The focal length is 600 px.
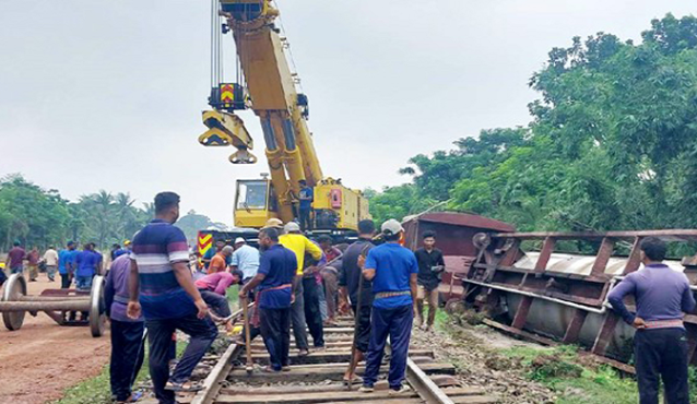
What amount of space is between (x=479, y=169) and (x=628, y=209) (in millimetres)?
17148

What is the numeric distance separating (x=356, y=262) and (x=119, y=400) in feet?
9.50

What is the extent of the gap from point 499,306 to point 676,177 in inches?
191

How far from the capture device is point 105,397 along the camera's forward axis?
590 cm

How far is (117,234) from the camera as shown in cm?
7475

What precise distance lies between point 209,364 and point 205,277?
4.68 feet

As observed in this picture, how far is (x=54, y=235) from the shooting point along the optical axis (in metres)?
51.7

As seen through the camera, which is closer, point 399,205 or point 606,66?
point 606,66

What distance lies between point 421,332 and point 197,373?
4401 mm

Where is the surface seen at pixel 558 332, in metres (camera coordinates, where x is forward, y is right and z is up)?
(9.38, 3.31, -2.05)

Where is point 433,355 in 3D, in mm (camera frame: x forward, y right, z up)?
(7387, 1048, -1900)

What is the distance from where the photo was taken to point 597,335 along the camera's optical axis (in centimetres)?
817

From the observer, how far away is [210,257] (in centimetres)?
1497

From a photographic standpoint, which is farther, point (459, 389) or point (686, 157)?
point (686, 157)

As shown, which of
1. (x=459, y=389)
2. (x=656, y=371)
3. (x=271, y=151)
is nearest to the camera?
(x=656, y=371)

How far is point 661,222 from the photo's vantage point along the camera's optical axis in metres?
13.5

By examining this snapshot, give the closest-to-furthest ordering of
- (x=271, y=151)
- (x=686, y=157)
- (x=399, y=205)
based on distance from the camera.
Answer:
(x=686, y=157), (x=271, y=151), (x=399, y=205)

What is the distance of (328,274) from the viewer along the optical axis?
1024 centimetres

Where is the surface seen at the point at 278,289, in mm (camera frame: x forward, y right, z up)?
(6648, -785, -980)

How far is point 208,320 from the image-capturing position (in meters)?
5.21

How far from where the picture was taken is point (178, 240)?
484 cm

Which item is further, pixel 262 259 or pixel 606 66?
pixel 606 66

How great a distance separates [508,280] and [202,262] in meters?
7.57
